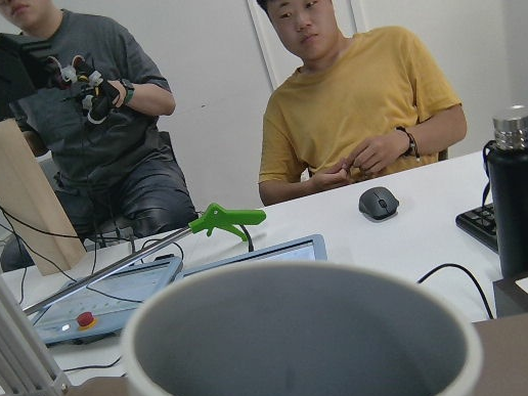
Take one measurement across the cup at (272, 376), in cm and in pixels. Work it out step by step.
True size ~ 8.2 cm
Edges: (128, 376), (478, 376)
Size in pixels = 478 - 128 = 350 px
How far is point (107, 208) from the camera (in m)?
1.546
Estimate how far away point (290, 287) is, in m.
0.152
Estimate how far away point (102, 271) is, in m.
1.010
